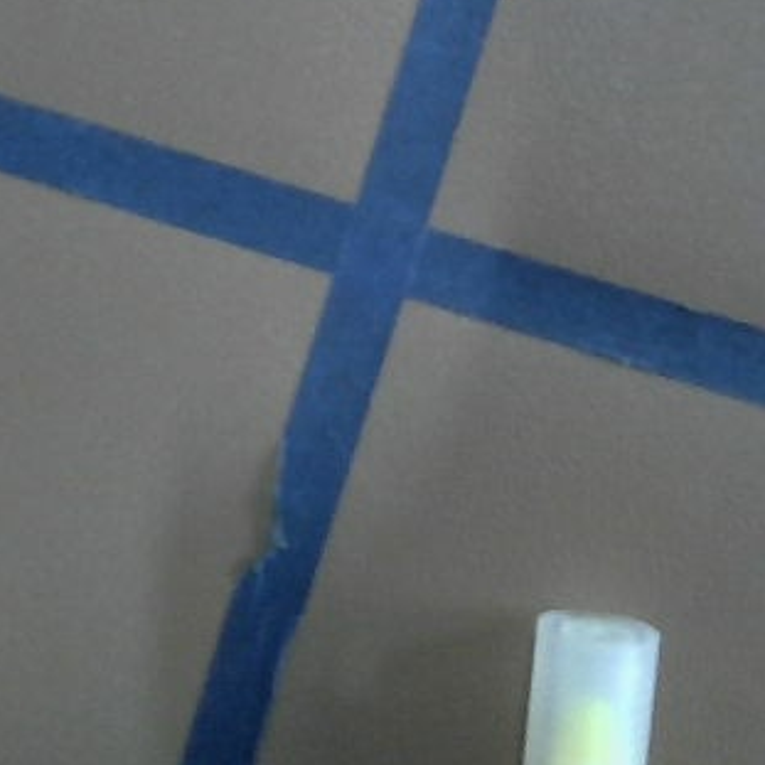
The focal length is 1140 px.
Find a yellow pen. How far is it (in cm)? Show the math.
Position in the image: (594, 744)
Edges: (524, 747), (646, 760)
Size in the image = √((646 - 524)² + (760 - 747)²) = 123 px
True size ≈ 1.6 cm
Depth = focal length · true size / size in the image = 1140 · 1.6 / 123 = 14.8 cm
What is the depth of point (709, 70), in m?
0.15
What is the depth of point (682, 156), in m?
0.15
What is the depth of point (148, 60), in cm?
15.7
